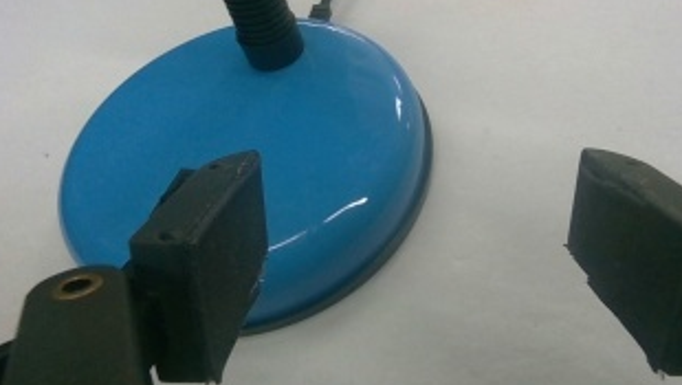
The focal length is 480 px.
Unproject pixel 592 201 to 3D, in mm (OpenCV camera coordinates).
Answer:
(49, 2, 89)

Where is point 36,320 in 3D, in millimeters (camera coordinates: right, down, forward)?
(-39, 16, 64)

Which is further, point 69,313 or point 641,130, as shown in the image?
point 641,130

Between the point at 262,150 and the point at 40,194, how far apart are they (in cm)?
10.9

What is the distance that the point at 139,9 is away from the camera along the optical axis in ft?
0.946

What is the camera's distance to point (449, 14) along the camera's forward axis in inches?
9.21

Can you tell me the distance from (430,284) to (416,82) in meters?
0.097

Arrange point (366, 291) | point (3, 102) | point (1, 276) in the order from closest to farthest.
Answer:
1. point (366, 291)
2. point (1, 276)
3. point (3, 102)

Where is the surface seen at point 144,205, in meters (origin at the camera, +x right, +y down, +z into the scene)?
(-0.065, 0.004, 0.164)

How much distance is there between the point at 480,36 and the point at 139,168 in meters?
0.158

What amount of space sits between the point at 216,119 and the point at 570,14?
17.0 centimetres

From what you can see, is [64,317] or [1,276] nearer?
[64,317]

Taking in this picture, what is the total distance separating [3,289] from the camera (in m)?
0.186

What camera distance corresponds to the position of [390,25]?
9.35 inches

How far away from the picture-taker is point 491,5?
0.233 m

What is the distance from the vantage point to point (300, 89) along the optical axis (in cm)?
18.4

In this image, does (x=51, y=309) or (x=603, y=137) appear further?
(x=603, y=137)

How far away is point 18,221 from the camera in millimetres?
205

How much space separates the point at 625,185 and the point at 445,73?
139mm

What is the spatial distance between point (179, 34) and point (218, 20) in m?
0.022

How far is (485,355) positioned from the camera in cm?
13.7

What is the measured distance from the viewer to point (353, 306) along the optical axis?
0.506ft

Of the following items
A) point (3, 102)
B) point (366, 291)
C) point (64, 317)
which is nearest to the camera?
point (64, 317)
